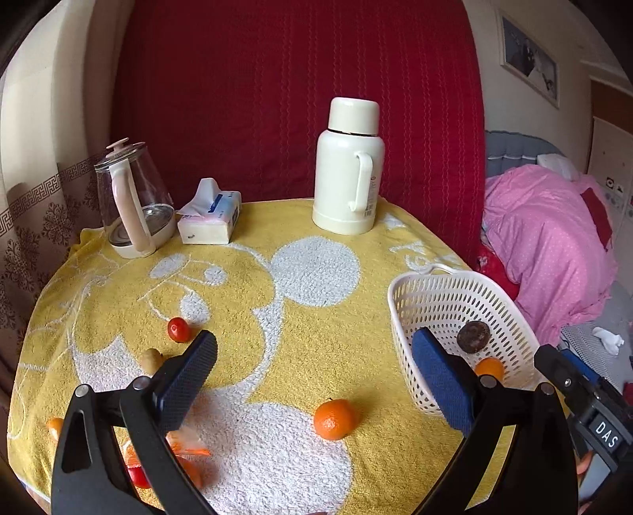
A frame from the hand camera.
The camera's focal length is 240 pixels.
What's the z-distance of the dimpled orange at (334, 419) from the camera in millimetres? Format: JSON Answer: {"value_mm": 161}
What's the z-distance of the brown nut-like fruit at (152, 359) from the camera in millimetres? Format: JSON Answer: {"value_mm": 196}
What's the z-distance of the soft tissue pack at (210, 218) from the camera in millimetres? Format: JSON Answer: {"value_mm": 379}
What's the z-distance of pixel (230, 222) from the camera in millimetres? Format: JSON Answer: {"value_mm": 405}
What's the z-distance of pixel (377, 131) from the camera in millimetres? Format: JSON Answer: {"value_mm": 372}
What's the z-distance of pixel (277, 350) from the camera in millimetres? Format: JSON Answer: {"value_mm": 250}
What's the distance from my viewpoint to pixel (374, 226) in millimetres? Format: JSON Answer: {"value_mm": 483}
